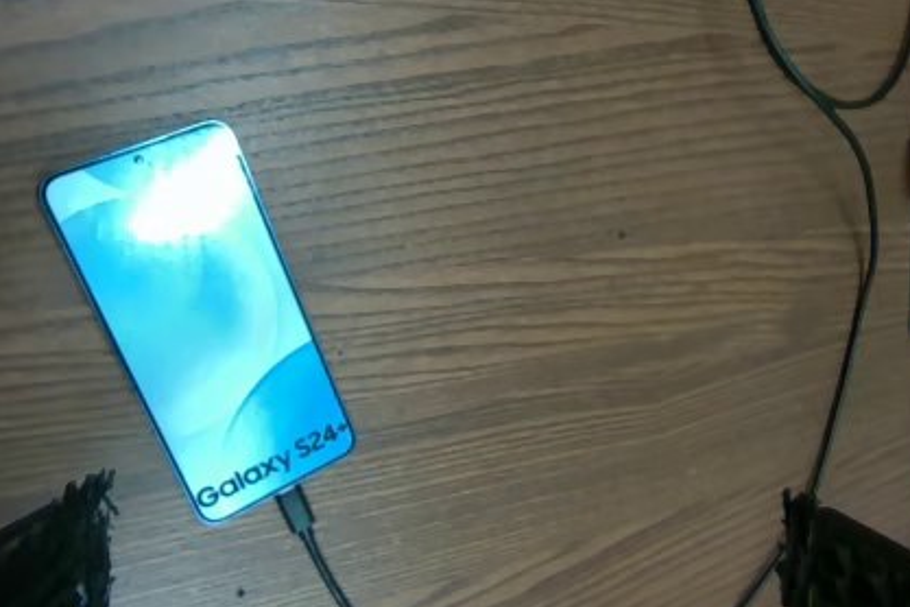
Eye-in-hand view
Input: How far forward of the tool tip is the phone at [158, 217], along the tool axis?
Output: Approximately 0.191 m.
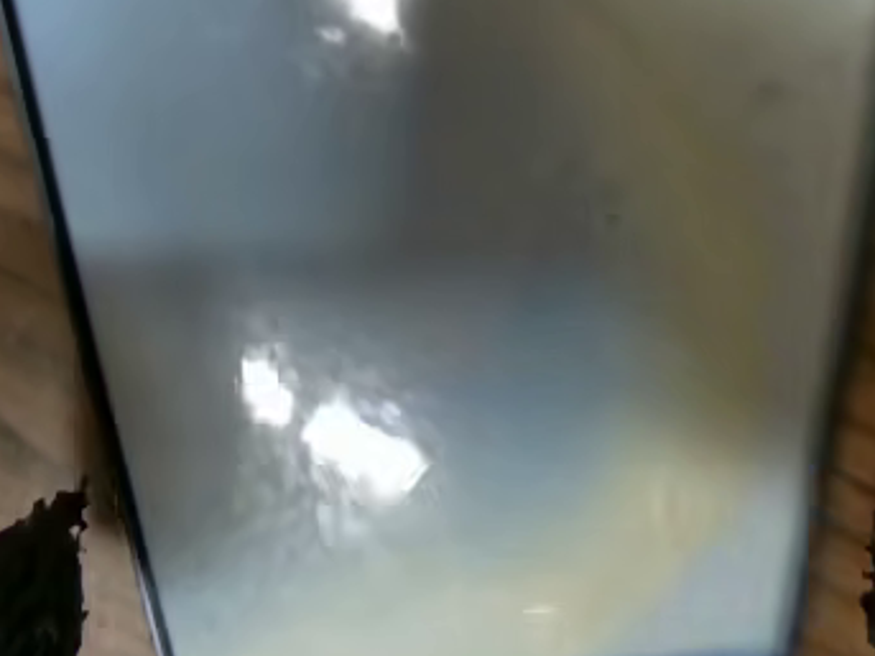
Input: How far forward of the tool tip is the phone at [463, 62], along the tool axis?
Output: Approximately 0.007 m.
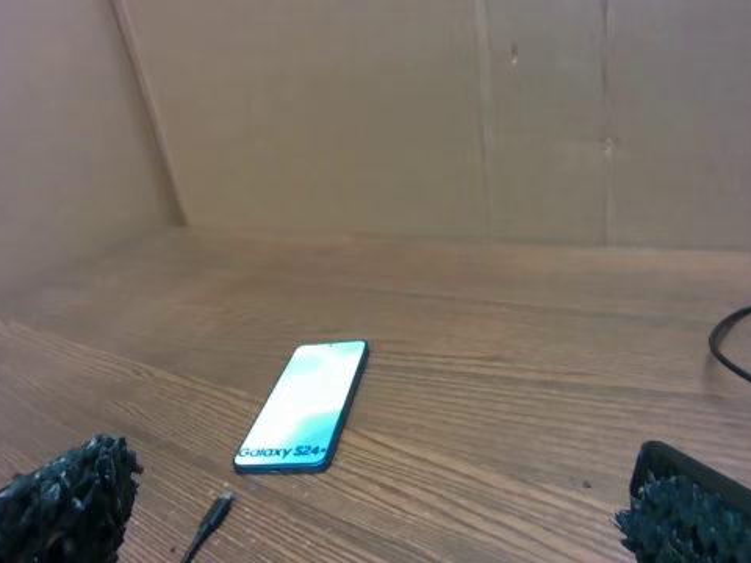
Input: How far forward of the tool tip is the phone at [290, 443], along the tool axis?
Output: Approximately 0.221 m.
